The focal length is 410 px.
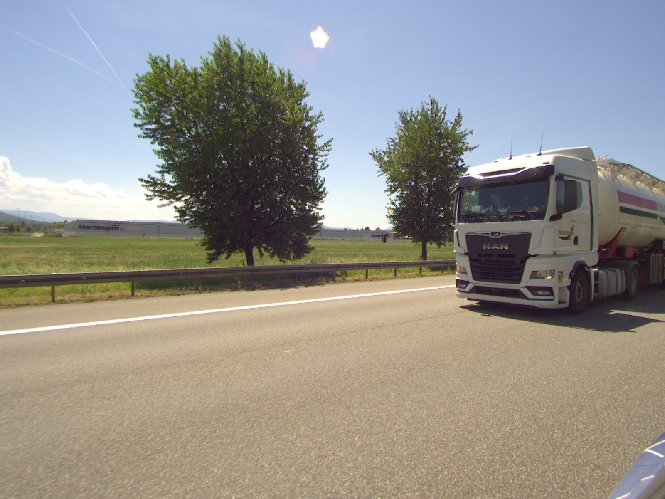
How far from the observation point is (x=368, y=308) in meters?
9.52

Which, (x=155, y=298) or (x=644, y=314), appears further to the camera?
(x=155, y=298)

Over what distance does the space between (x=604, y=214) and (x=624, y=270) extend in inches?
60.3

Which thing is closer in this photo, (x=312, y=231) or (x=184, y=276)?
(x=184, y=276)

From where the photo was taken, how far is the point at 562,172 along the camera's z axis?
28.9 ft

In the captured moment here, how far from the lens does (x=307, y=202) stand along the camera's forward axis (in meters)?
23.2

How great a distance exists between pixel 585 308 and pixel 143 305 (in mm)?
10137

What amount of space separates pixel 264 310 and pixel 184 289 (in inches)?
213

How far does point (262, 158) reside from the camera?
21.8 metres

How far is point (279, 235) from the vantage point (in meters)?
19.8

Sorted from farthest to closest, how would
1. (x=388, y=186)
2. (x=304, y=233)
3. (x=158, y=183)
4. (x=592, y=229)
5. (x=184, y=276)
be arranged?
(x=388, y=186) > (x=304, y=233) > (x=158, y=183) > (x=184, y=276) > (x=592, y=229)

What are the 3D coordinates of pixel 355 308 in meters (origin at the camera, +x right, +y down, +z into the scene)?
(0.53, 1.30, 9.50)

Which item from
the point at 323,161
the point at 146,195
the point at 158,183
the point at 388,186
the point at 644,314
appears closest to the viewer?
the point at 644,314

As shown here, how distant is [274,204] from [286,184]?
1.31m

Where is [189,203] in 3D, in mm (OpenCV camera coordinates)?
(-6234, -1929, 17868)

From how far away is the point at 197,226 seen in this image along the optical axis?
69.4 feet

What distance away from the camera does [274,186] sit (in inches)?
774

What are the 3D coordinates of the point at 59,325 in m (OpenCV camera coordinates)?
(-5.12, 1.38, 7.68)

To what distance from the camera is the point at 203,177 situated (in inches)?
700

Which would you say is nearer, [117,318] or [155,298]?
[117,318]

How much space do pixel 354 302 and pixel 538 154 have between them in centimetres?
541

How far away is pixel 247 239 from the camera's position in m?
19.2

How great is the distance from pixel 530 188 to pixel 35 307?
12.5 m
